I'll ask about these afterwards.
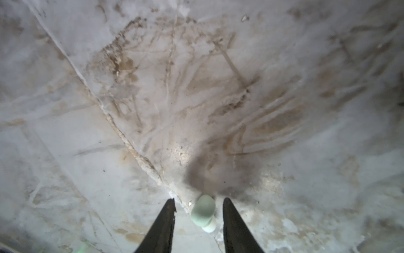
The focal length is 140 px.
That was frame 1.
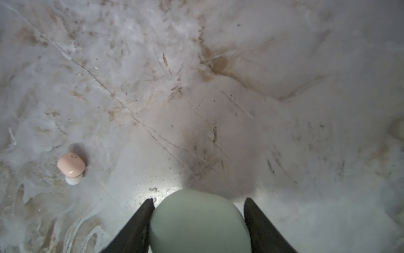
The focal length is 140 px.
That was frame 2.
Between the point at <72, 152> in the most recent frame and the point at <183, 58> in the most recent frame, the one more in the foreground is the point at <183, 58> in the most recent frame.
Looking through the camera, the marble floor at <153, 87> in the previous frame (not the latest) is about ten centimetres away.
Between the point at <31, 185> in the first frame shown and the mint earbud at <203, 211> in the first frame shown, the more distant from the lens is the point at <31, 185> in the first frame shown.
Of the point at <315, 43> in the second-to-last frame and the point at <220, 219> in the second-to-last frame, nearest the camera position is the point at <315, 43> in the second-to-last frame.
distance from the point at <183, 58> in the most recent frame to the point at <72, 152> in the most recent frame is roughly thirteen centimetres
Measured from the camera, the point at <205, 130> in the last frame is eleven centimetres away.
